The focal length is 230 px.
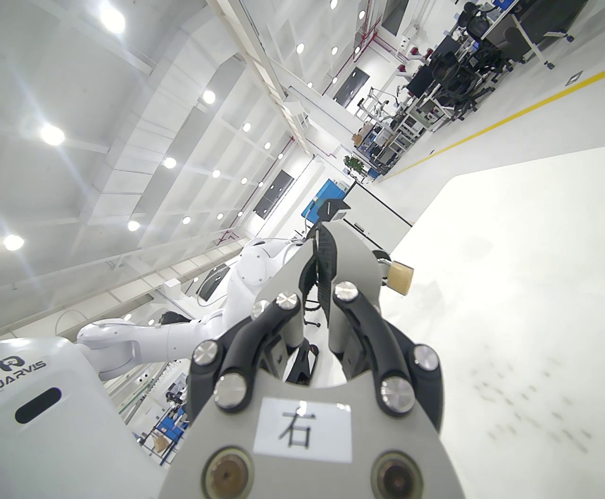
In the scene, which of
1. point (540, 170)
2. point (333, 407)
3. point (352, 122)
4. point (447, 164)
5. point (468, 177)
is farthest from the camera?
point (352, 122)

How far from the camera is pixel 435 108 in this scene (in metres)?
4.112

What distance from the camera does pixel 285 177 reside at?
20.822ft

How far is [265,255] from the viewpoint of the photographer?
414 mm

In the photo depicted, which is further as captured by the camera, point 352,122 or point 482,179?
point 352,122

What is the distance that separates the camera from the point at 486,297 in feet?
0.916

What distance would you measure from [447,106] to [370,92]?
255.0cm

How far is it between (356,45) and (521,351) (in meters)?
7.635

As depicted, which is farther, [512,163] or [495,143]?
[495,143]

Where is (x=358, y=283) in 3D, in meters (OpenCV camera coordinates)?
(0.025, 0.021, 0.095)

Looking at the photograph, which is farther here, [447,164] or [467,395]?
[447,164]

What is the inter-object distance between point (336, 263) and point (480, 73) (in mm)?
4945

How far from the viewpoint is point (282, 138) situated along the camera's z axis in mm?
6295

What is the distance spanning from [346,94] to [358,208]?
5.192 meters

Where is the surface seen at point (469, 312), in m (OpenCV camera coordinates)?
(0.226, 0.107, 0.288)

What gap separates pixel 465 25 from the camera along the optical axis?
3007mm

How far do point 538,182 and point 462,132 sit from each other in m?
3.690

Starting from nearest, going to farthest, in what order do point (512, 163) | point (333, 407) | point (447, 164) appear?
point (333, 407), point (512, 163), point (447, 164)

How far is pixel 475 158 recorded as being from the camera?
2.269 meters

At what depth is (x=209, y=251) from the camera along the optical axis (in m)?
6.551

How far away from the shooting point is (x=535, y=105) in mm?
1782

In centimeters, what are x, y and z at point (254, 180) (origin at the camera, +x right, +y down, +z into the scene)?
(-129.3, -147.8, 640.6)

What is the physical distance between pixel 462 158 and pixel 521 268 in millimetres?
2968
